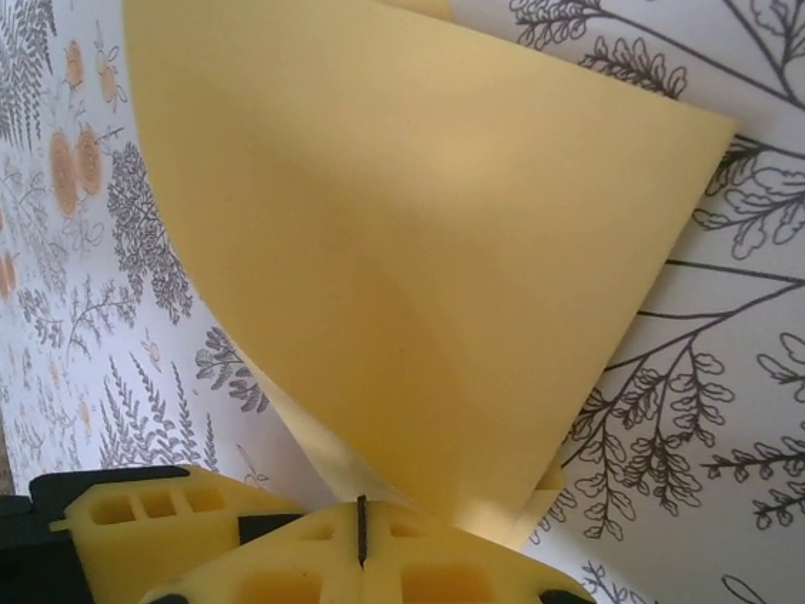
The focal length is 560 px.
sideways offset of the yellow paper seen at (x=428, y=216) from fingertips (centimeters): right: 1.2
Up or down in image to aim the gripper at the yellow paper seen at (x=428, y=216): up
fingertips to the yellow paper seen at (x=428, y=216) along approach axis (centimeters): 2.6
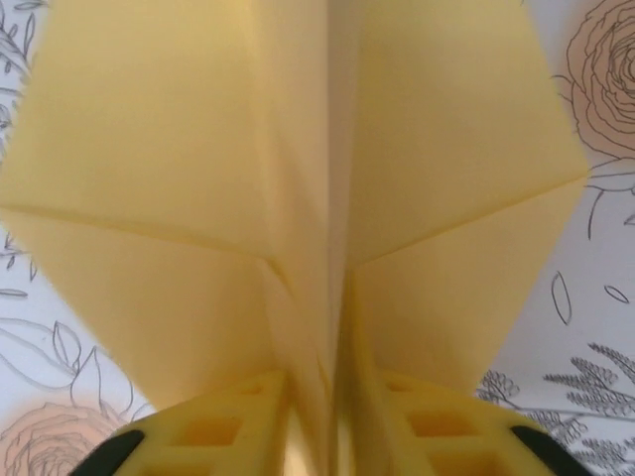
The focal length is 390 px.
sideways offset of the yellow paper seen at (x=196, y=143) from fingertips (centimeters): left: 2.9
Up or down in image to aim the gripper at the yellow paper seen at (x=196, y=143): up
fingertips to the yellow paper seen at (x=196, y=143) along approach axis (centimeters): 2.0
